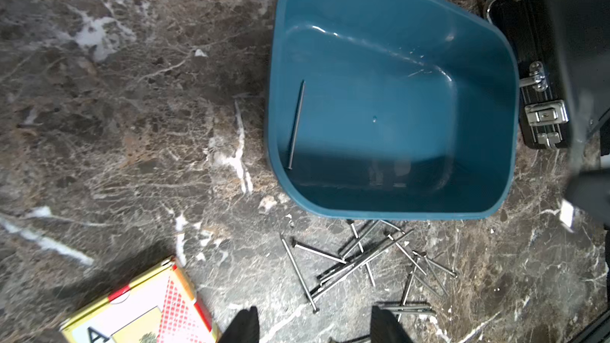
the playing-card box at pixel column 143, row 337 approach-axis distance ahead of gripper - 0.044 m.
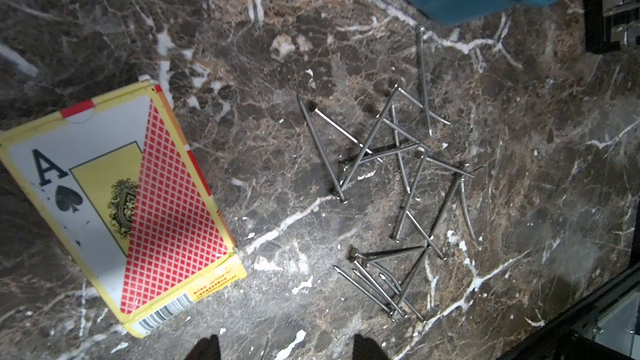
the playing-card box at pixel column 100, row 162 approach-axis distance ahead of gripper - 0.048 m.
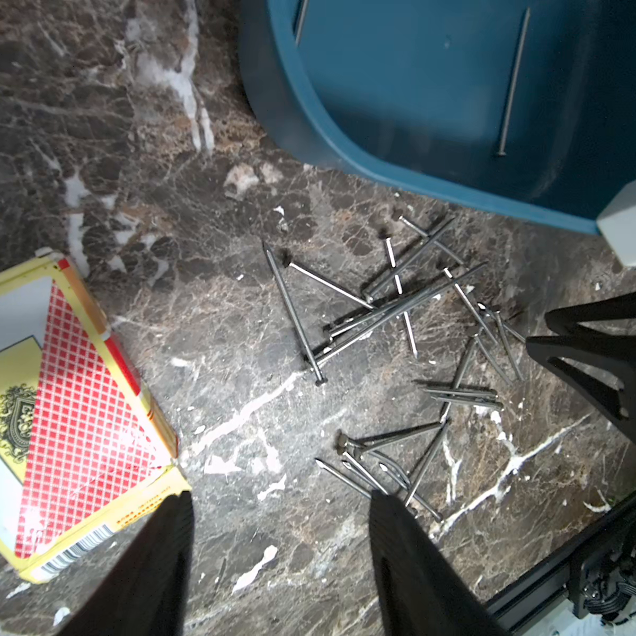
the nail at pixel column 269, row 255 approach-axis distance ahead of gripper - 0.101 m.
